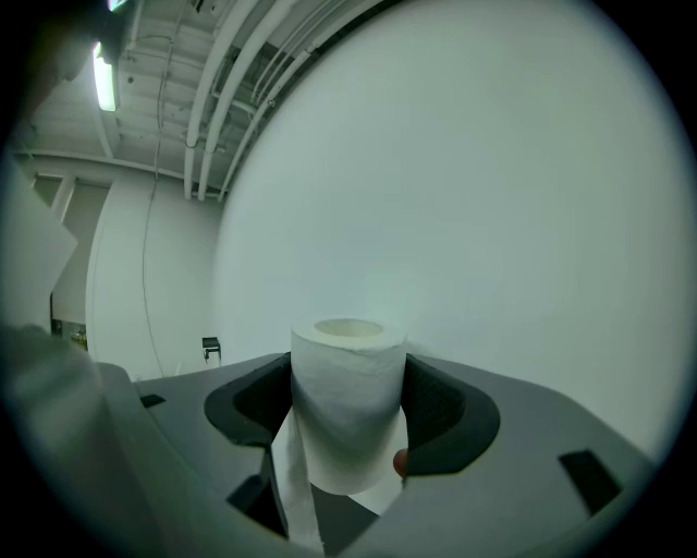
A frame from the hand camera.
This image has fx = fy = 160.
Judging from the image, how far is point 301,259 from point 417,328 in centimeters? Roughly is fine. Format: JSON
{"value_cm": 17}
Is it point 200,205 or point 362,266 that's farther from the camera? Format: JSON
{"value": "point 200,205"}
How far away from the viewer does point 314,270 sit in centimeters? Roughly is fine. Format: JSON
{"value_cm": 20}
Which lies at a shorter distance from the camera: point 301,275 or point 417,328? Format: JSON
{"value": "point 417,328"}
